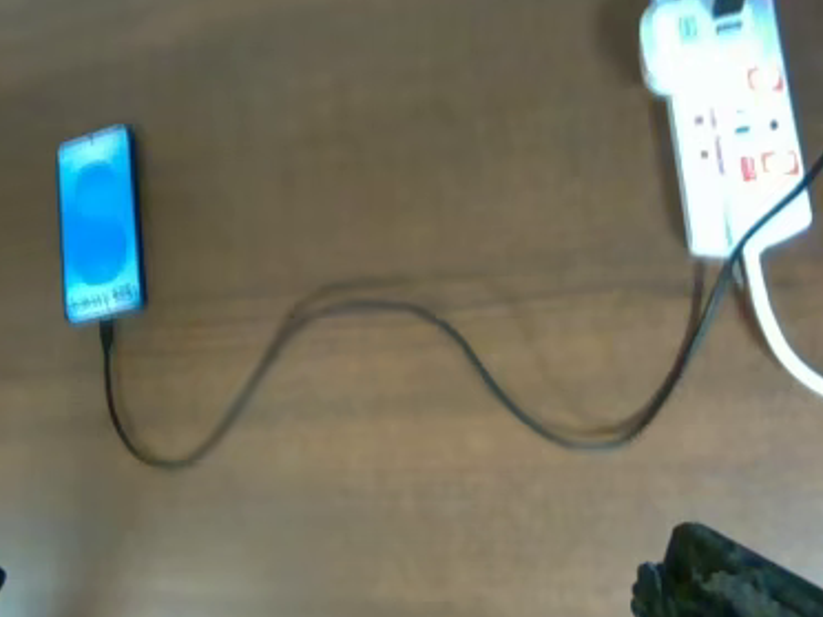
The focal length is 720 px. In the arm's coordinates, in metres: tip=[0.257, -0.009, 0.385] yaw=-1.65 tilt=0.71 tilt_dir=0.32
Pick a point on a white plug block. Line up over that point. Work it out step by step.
White plug block: pixel (711, 58)
Where the gripper would land: (518, 469)
Error right in the picture ≈ 0.125 m
Error up in the picture ≈ 0.236 m
Picture right, in the arm's axes = (cos(yaw), sin(yaw)) = (cos(-1.65), sin(-1.65)) = (-0.079, -0.997)
Picture up, in the arm's axes = (-sin(yaw), cos(yaw)) = (0.997, -0.079)
Move = error right × picture right + error up × picture up = 0.125 × (-0.079, -0.997) + 0.236 × (0.997, -0.079) = (0.225, -0.143) m
Target = tip + move = (0.257, -0.009) + (0.225, -0.143) = (0.482, -0.152) m
Length of the move = √(0.225² + (-0.143)²) = 0.267 m
Already lined up (within 0.02 m)? 0.267 ≥ 0.02, so no
